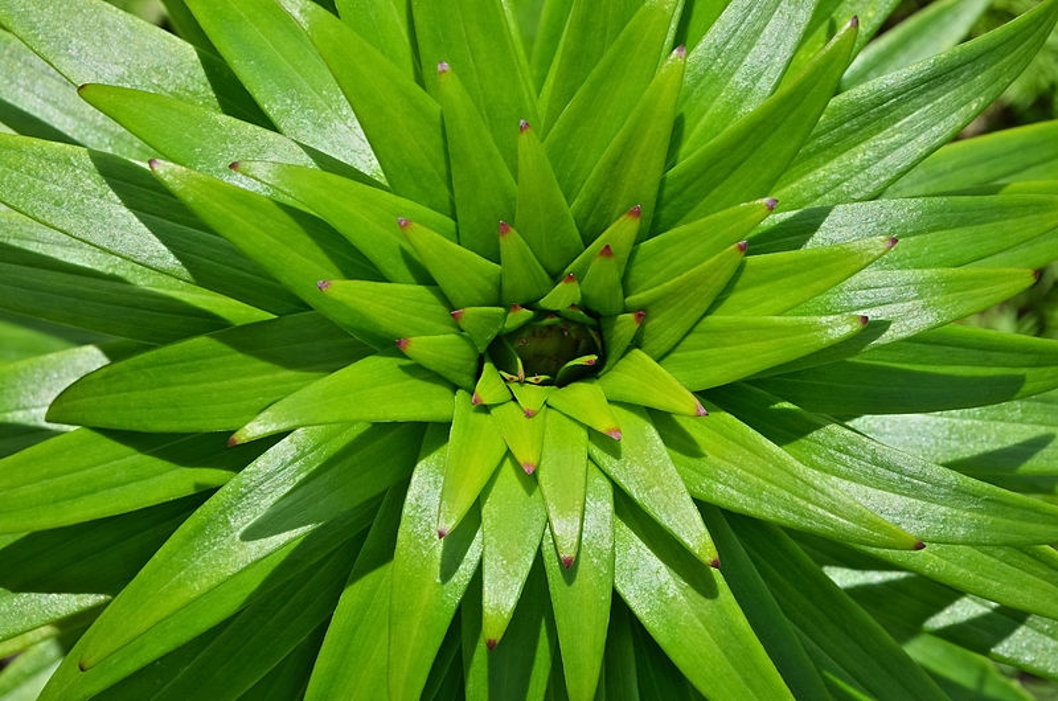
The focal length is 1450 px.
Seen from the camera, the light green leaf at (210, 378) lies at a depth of 29 cm.
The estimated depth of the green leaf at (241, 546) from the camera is 28 cm.
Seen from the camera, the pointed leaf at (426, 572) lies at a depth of 27 cm.
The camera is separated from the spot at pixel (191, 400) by 29 cm.
